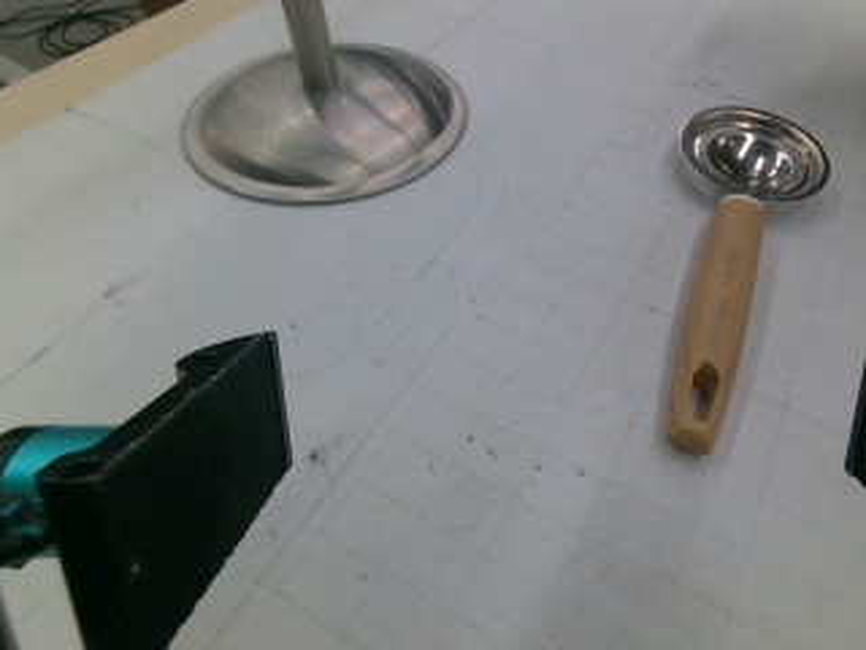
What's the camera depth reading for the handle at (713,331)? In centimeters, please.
21.6 cm.
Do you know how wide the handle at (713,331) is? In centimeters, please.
2.3 cm.
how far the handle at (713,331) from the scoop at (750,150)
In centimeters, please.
13.4 cm.
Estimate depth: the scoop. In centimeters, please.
30.1 cm.
